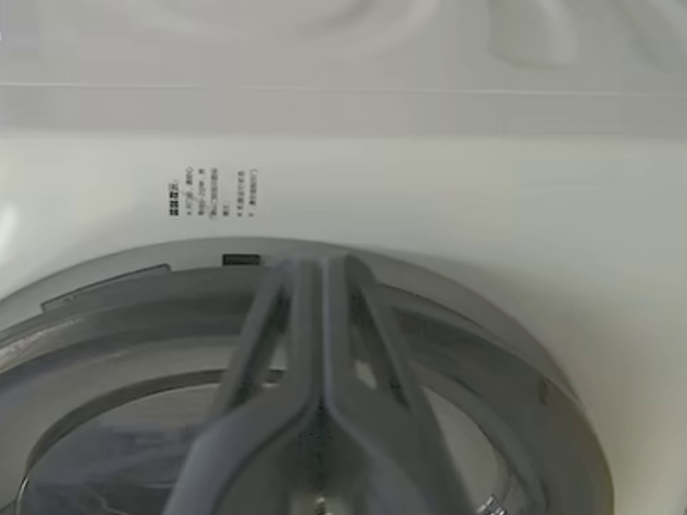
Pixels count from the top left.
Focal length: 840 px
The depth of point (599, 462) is 0.48 m.
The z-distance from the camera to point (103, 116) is 0.39 m.
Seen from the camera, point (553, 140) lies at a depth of 0.40 m.
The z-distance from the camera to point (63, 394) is 0.44 m.
